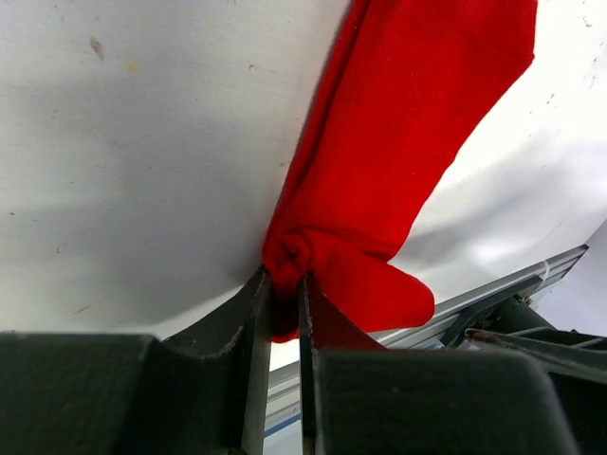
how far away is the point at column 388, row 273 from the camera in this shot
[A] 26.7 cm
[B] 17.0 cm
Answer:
[B] 17.0 cm
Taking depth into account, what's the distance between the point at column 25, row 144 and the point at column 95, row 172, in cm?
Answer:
1.5 cm
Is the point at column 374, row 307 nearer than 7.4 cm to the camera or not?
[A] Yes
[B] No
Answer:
[B] No
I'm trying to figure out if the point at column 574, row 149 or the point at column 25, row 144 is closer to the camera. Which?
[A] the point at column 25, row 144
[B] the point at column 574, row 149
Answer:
[A] the point at column 25, row 144
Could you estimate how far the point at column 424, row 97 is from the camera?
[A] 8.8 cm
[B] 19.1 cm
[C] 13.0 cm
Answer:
[C] 13.0 cm
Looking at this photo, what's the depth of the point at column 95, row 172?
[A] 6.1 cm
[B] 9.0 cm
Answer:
[B] 9.0 cm
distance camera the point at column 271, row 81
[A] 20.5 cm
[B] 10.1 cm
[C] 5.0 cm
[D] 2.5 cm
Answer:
[B] 10.1 cm
